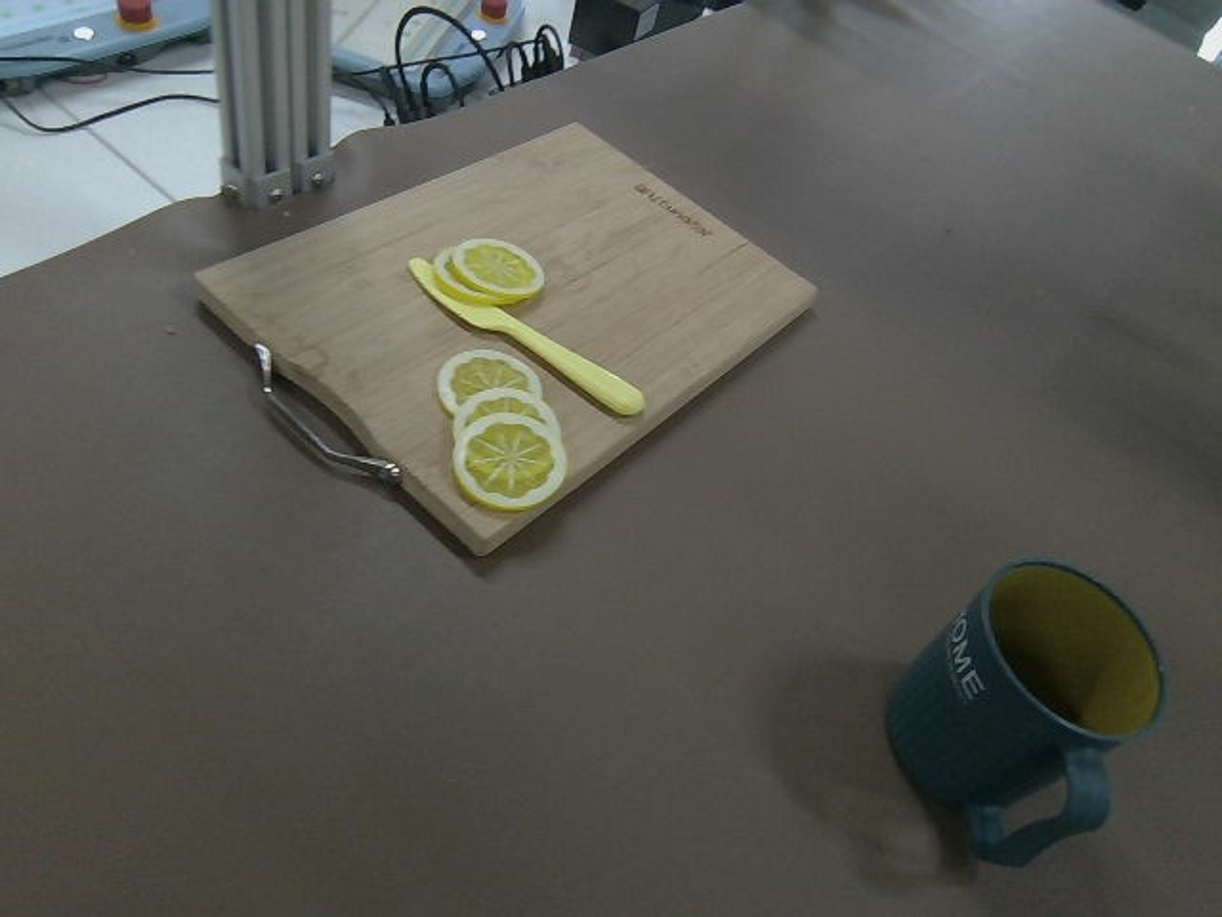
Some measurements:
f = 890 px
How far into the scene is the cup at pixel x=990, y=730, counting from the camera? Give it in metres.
0.366 m
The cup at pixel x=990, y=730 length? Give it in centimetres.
11.8 cm
